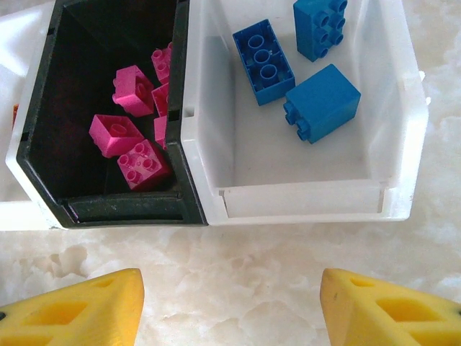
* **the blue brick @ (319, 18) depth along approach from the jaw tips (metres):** 0.15
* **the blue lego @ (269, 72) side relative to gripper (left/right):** right
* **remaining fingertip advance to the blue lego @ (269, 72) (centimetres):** 17
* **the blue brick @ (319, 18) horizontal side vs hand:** right
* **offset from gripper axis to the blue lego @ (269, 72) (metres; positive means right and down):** [0.03, -0.05]
